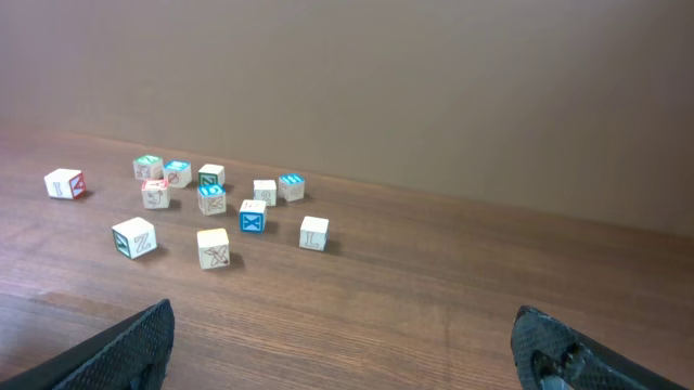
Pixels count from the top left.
1. Would sliding the blue-faced cube @ x=252, y=211 a little rightward in the image bring it nearer to the whitish double block @ x=133, y=232?
no
2. Sorting the whitish double block @ x=133, y=232 and the blue-faced cube @ x=252, y=211 by pixel x in ascending order, which comes first, the whitish double block @ x=133, y=232 or the blue-faced cube @ x=252, y=211?
the whitish double block
